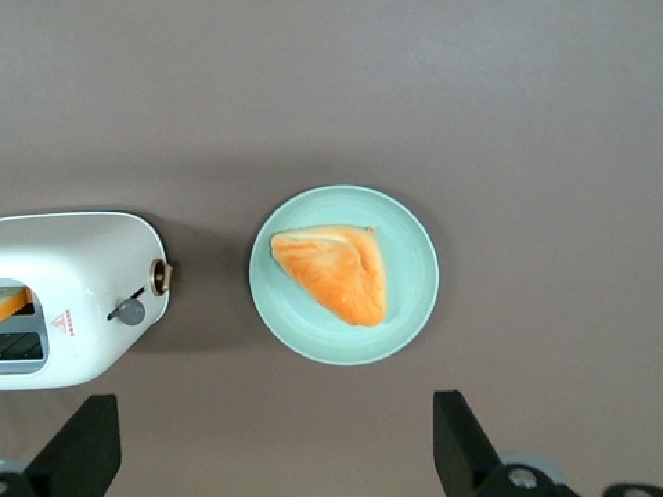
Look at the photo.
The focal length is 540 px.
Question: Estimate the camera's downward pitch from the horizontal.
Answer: 74°

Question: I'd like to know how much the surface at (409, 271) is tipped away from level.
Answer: 13°

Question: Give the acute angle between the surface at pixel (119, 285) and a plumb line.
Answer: 2°

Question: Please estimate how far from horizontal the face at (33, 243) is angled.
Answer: 87°

